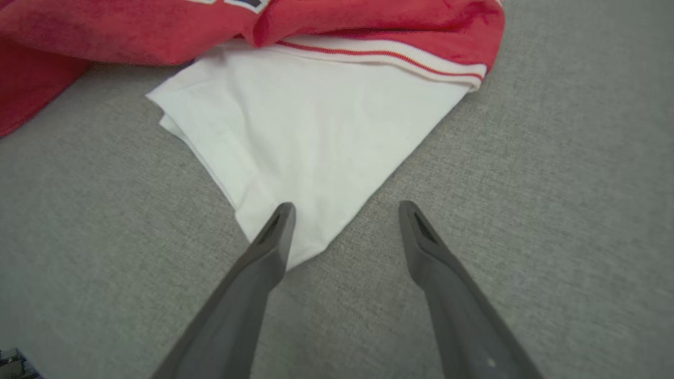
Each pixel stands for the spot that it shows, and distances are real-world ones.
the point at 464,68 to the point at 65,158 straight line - 8.9 inches
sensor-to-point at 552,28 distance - 5.9 inches
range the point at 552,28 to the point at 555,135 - 3.3 inches
